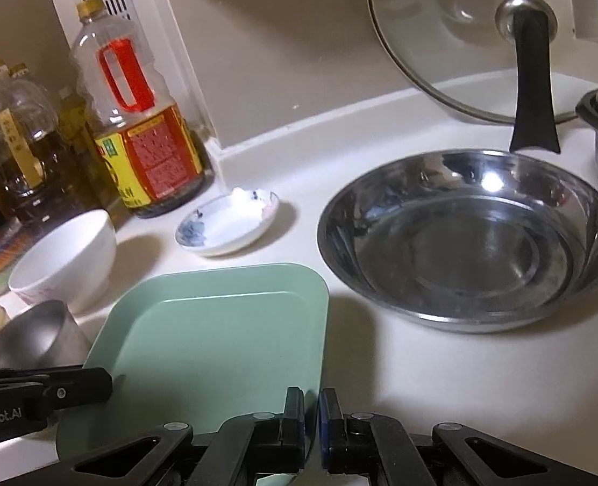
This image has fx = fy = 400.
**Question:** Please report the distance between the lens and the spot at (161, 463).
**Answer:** 0.066 m.

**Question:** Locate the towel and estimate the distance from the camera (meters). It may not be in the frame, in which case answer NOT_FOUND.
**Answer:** NOT_FOUND

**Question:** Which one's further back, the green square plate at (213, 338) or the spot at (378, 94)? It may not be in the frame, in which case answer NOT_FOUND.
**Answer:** The spot at (378, 94).

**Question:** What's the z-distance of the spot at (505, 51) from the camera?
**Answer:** 0.458 m.

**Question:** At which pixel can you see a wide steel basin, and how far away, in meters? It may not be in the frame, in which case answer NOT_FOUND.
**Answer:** (469, 235), 0.260 m

